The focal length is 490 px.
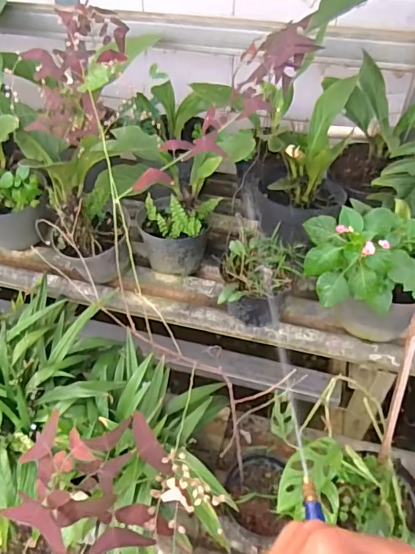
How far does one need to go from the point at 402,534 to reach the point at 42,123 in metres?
0.85

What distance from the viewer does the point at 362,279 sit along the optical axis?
29.90 inches

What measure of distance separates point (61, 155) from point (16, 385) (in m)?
0.44

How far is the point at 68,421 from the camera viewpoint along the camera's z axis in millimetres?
854

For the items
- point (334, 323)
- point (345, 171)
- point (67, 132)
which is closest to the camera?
point (67, 132)

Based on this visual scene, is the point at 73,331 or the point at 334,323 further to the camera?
the point at 334,323

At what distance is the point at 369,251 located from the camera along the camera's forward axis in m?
0.73

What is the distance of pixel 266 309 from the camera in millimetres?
953

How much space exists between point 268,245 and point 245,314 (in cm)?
14.3

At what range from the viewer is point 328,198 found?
41.45 inches

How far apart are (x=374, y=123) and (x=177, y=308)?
57.7 centimetres

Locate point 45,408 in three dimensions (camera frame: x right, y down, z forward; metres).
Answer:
(-0.287, 0.232, 0.864)

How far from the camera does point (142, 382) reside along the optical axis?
86.3 cm

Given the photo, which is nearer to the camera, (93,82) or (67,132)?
(67,132)

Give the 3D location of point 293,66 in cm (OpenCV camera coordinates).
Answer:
(12.3, -30.2, 69.0)

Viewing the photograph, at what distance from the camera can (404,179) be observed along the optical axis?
0.95 m

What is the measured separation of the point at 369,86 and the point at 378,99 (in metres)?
0.04

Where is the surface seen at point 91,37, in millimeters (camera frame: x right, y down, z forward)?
(-168, -345, 684)

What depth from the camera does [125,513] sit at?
0.37 metres

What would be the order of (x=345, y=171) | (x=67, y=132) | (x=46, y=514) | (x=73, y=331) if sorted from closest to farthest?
(x=46, y=514) → (x=67, y=132) → (x=73, y=331) → (x=345, y=171)

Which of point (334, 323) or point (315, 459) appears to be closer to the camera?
point (315, 459)

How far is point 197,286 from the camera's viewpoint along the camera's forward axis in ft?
3.47

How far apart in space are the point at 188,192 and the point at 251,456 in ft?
1.79
